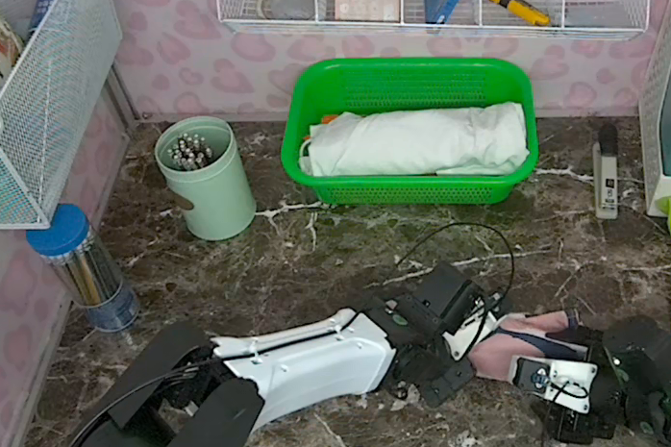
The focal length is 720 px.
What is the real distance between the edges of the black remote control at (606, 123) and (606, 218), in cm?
16.4
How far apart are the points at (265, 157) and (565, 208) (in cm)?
49.4
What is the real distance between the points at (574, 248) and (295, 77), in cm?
52.6
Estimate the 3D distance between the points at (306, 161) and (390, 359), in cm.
48.8
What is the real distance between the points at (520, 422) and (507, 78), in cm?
54.5
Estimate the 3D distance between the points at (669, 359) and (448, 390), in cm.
25.9
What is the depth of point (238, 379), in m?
0.497
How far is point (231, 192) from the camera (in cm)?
100.9
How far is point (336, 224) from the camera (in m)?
1.099
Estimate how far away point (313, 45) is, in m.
1.168
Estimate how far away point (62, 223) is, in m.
0.847
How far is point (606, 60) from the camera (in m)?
1.190
